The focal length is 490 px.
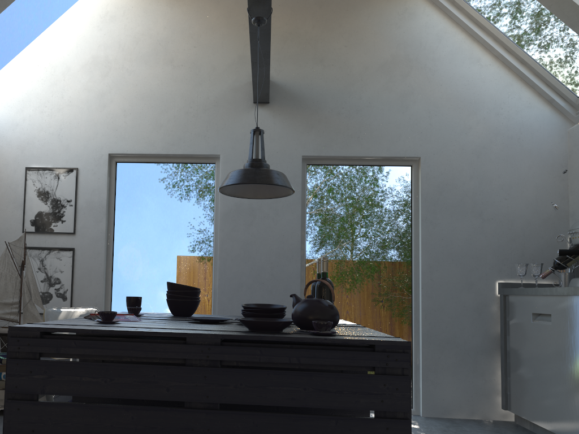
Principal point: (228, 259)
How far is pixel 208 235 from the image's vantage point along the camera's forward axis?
430 cm

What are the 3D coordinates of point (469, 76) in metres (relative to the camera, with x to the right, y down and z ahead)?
(2.03, -1.53, 4.14)

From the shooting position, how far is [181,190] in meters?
4.34

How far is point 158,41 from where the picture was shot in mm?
4353

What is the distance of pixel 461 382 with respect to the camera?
3971mm

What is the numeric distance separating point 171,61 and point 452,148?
98.3 inches

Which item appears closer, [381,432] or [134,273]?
[381,432]

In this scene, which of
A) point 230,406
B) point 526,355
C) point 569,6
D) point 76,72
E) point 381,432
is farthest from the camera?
point 76,72

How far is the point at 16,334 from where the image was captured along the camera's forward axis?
1.89m

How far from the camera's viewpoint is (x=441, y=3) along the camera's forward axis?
4137 millimetres

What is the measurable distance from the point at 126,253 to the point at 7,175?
1.26m

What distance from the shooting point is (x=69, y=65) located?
14.4 feet

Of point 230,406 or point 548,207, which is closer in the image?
point 230,406

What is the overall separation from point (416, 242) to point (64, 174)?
10.0 ft

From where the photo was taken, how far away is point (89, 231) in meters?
4.28

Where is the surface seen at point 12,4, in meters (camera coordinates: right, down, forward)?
(-4.76, -5.68, 11.04)

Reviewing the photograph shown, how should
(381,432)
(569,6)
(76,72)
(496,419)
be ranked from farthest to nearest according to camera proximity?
(76,72), (496,419), (569,6), (381,432)

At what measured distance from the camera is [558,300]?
3.22 meters

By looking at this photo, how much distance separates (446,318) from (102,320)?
2.95m

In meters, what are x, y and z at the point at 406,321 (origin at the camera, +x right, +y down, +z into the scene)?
(1.47, 0.52, 4.11)

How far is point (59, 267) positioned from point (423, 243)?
3.08 m

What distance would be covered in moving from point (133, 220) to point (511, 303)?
10.3 ft

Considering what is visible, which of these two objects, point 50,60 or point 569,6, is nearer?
point 569,6
